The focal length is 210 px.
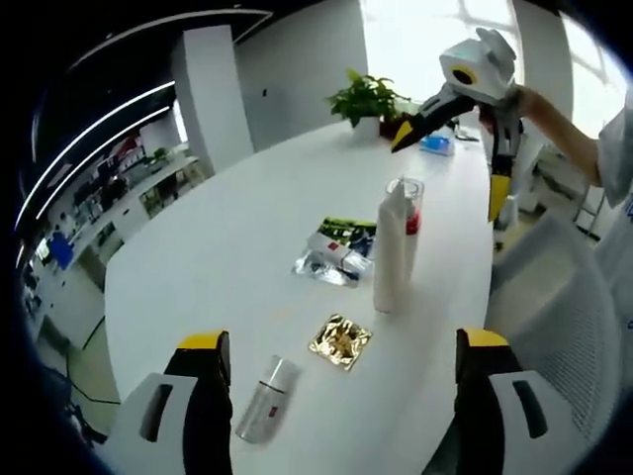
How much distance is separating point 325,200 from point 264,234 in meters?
0.18

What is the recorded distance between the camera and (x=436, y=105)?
19.5 centimetres

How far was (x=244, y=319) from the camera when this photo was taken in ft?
0.96

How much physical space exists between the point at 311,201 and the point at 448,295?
15.57 inches

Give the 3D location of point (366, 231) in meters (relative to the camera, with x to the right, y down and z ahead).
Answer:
(0.059, -0.025, 0.409)

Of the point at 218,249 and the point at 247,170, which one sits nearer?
the point at 218,249

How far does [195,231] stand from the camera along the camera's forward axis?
51.6 centimetres

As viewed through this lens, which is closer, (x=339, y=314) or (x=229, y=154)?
(x=339, y=314)

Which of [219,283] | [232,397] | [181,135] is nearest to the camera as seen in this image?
[232,397]

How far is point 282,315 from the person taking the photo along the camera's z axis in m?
0.29

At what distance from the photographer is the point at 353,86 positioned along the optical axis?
80.0 cm

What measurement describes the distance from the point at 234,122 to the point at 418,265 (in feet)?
9.19

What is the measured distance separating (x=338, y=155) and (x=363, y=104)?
0.31 metres

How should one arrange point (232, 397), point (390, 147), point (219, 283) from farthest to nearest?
point (390, 147)
point (219, 283)
point (232, 397)

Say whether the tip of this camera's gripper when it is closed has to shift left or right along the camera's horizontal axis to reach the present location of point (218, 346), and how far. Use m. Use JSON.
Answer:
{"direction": "left", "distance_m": 0.055}

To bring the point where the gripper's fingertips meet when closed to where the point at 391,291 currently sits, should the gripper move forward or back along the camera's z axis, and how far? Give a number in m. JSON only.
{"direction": "forward", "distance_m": 0.089}

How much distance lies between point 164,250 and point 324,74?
99.28 inches

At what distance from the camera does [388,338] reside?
9.72 inches

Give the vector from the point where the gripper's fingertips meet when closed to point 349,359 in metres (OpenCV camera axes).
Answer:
(0.019, 0.093, 0.108)

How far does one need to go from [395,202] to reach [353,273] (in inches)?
7.69

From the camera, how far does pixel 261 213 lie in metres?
0.52

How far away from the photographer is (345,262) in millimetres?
322

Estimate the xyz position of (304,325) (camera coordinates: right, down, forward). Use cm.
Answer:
(-4.5, 11.4, 27.8)

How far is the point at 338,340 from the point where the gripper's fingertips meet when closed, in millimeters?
149

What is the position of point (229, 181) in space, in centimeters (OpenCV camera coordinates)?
(-45.3, -26.4, 78.3)

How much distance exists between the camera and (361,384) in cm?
20.6
